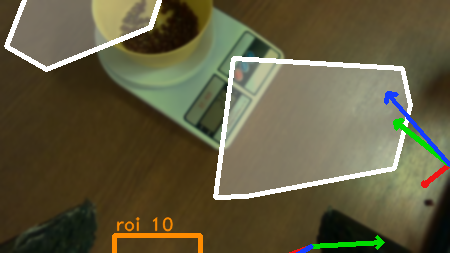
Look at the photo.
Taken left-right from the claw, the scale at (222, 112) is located thirteen millimetres to the right.
